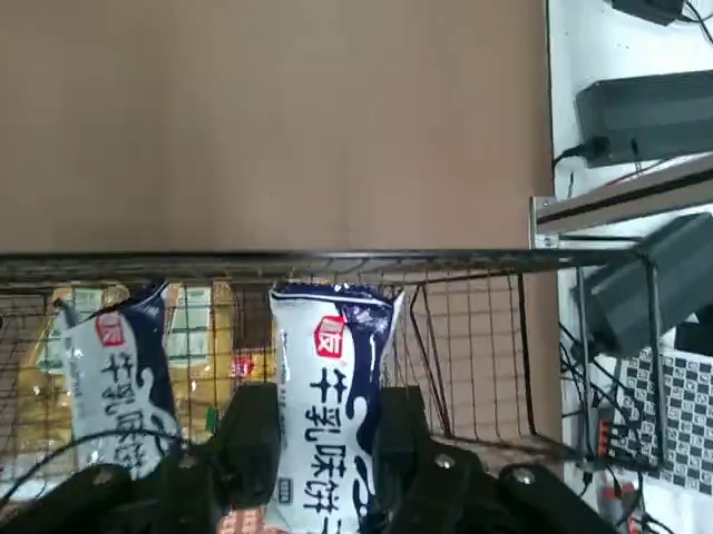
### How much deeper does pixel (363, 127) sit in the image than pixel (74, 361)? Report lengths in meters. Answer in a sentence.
It's 0.424 metres deeper.

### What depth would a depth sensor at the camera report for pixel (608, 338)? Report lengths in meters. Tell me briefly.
Maybe 0.629 metres.

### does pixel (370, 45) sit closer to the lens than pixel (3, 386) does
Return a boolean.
false

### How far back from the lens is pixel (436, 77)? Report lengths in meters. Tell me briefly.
0.634 metres.

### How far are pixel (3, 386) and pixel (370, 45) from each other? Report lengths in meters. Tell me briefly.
Close to 0.640 metres.

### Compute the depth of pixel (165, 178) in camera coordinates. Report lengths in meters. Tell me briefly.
Close to 0.550 metres.

